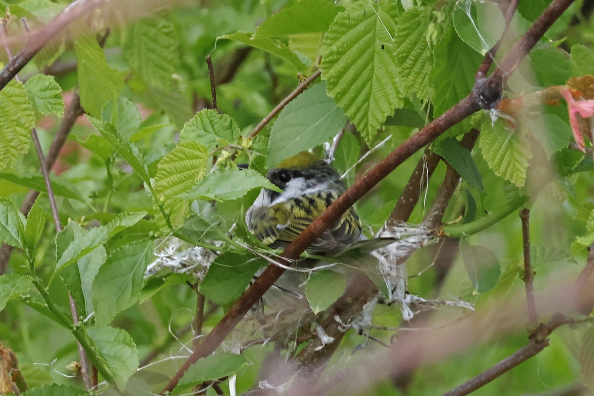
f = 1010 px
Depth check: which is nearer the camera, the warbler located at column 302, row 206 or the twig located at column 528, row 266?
the twig
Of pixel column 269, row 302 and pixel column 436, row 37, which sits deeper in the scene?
pixel column 269, row 302
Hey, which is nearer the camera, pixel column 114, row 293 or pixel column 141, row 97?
pixel column 114, row 293
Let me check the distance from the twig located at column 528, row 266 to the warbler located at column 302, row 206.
149 millimetres
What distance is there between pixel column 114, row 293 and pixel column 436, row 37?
147 millimetres
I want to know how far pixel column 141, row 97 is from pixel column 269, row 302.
235 millimetres
